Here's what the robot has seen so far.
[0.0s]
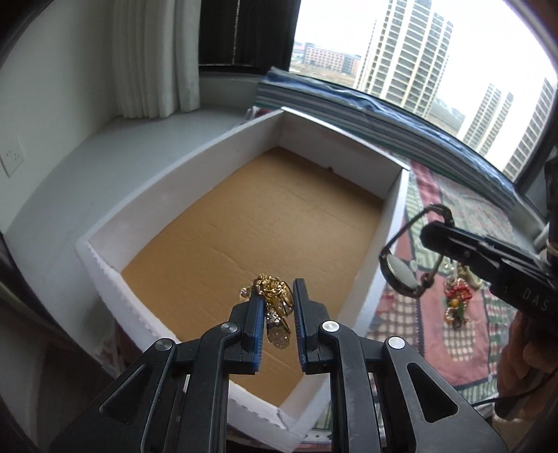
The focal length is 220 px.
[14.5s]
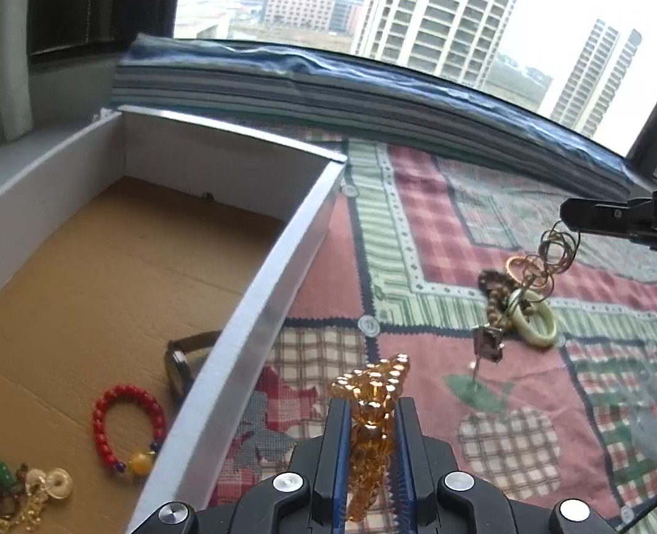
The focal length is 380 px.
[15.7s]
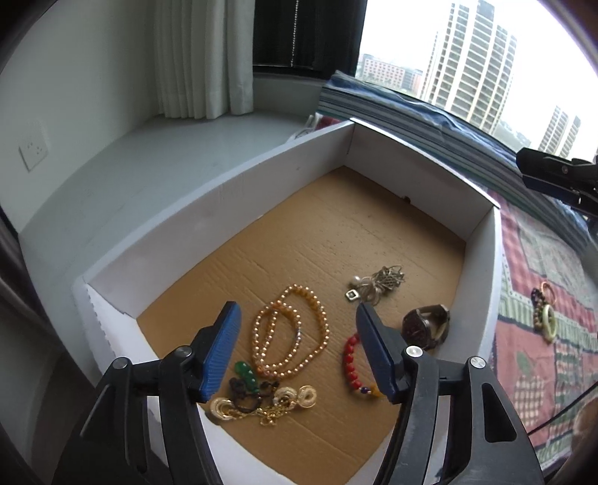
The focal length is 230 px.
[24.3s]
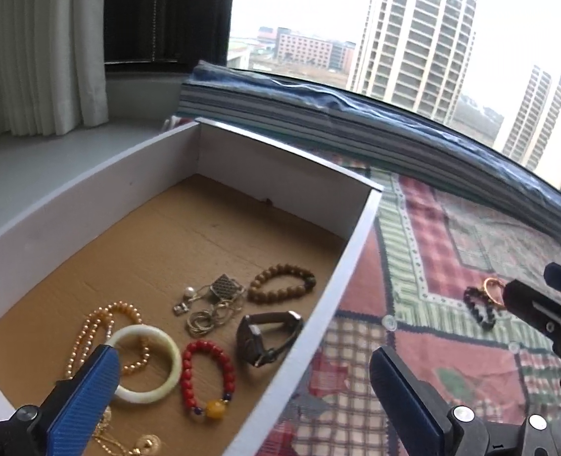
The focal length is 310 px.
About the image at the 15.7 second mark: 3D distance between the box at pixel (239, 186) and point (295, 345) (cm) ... 18.6
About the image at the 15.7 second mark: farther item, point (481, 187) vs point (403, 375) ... point (481, 187)
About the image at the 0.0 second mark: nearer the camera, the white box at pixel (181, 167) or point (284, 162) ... white box at pixel (181, 167)
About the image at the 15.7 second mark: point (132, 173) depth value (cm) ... 41.6
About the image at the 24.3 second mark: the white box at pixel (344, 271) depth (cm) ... 26.9
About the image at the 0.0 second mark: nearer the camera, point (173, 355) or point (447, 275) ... point (173, 355)
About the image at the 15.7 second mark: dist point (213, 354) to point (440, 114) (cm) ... 72.1
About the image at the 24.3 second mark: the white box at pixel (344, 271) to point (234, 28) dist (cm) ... 76.3
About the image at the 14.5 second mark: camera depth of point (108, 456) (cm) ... 21.7
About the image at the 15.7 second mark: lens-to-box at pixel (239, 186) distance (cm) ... 25.4
